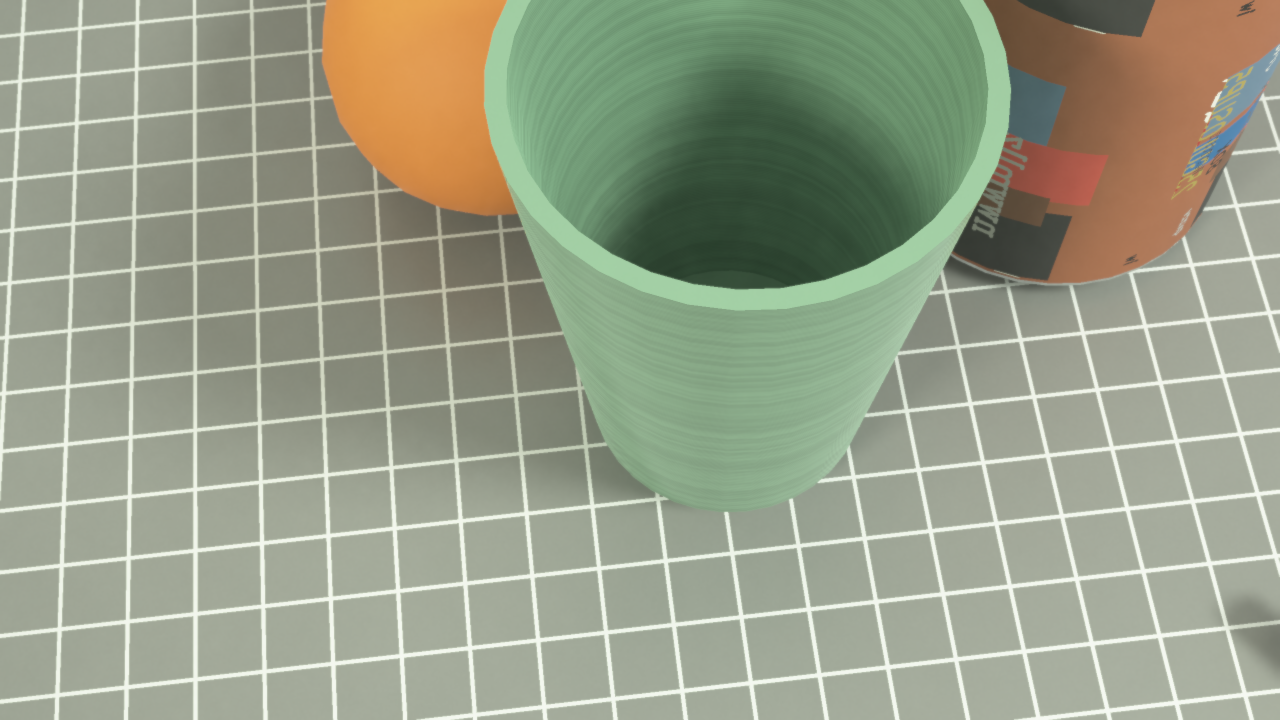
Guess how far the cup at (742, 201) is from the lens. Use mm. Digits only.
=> 314
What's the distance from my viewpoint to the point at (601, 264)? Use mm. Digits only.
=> 228
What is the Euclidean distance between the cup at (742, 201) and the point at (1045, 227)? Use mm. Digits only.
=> 53
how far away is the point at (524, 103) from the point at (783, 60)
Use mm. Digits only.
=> 51
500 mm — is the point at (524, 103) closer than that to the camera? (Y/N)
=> Y
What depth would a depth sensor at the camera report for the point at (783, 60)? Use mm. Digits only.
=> 282
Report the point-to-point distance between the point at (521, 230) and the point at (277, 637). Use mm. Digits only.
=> 89
